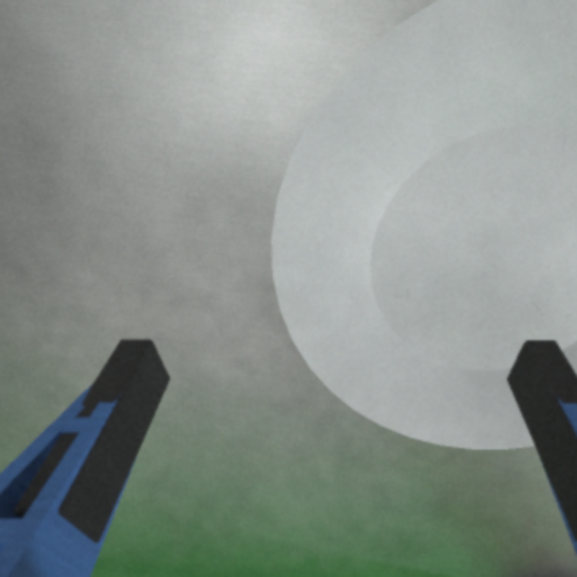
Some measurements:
Who's farther from the camera here, the plate @ x=538, y=198 or pixel x=399, y=564?
Answer:
Pixel x=399, y=564 lies farther out.
Depth reading at pixel x=219, y=41? Use m.
Answer:
It's about 0.162m away.
What's the range from the camera to pixel x=381, y=144? Use m.
Answer:
It's roughly 0.150m from the lens.
How far away does pixel x=211, y=422 sit from the point where this was shot? Use m.
Answer:
Depth: 0.256m.
